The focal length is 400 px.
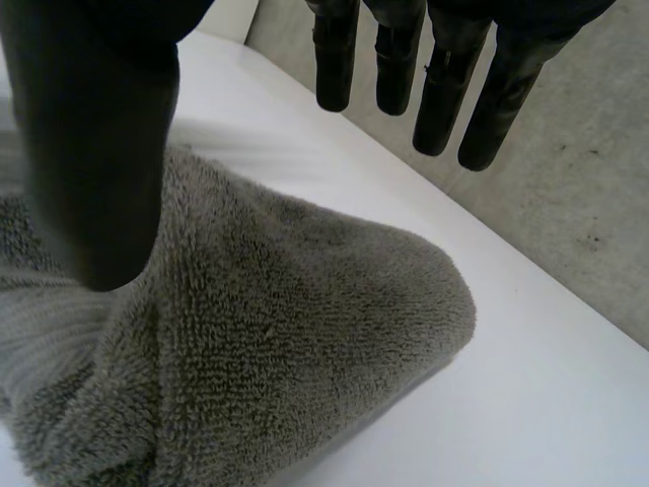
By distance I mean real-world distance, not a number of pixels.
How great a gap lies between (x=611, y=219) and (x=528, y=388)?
332 millimetres

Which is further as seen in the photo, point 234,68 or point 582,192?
point 234,68

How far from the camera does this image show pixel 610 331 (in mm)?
521

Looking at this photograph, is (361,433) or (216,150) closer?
(361,433)

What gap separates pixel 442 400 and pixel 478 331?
0.116 m

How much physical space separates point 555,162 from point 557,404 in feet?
1.197

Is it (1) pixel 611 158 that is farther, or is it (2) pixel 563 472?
(1) pixel 611 158

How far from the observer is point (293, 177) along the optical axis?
1.472 ft

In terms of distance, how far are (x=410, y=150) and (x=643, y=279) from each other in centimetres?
38.3

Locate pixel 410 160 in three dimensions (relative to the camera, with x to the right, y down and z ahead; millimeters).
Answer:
(156, -139, 699)

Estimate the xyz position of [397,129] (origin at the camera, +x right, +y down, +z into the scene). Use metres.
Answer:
(0.135, -0.196, 0.707)

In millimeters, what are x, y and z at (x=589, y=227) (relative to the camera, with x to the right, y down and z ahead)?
(372, -17, 549)

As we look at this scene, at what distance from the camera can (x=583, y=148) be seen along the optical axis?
540mm

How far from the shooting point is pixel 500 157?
60.7 cm

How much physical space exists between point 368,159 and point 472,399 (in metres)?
0.413

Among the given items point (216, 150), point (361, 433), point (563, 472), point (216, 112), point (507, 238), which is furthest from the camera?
point (507, 238)

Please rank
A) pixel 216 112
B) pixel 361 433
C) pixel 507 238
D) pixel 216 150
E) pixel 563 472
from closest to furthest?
pixel 361 433, pixel 563 472, pixel 216 150, pixel 216 112, pixel 507 238

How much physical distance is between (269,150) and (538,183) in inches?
15.54

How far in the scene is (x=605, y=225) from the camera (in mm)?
537

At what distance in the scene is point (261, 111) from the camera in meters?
0.575

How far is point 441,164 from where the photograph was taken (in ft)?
2.185

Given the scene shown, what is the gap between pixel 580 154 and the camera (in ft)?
1.783

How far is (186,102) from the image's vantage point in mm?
475
